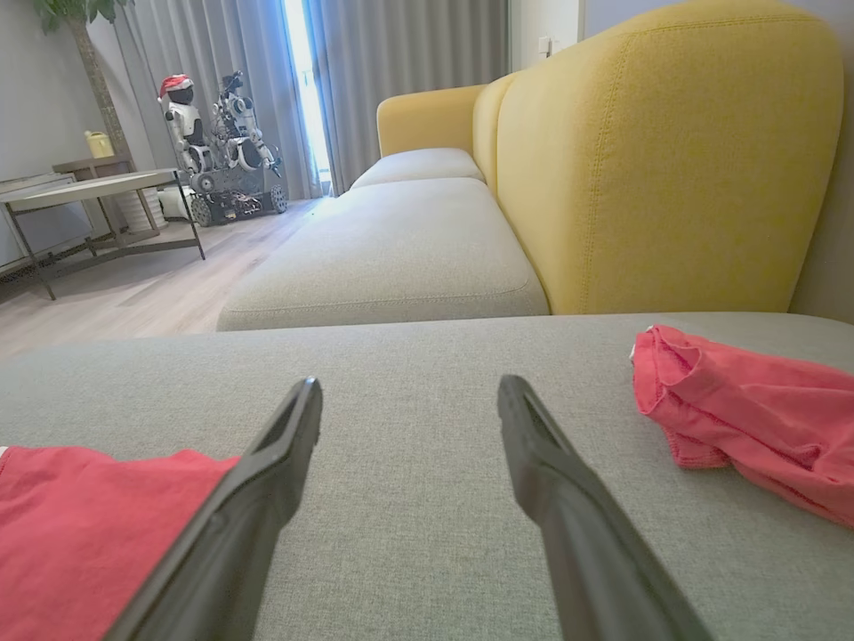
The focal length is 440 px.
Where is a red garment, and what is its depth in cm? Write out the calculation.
Position in the image: (804, 424)
Edges: (775, 493), (824, 366)
Size in pixels = √((824 − 775)² + (493 − 366)²) = 136 px
Real size ≈ 7.4 cm
Distance = focal length × real size ÷ size in pixels = 440 × 7.4 ÷ 136 = 23.9 cm
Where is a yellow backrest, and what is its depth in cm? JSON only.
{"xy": [670, 123], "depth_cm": 49.5}
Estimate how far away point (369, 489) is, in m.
0.28
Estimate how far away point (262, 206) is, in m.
3.37
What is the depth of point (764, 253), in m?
0.55
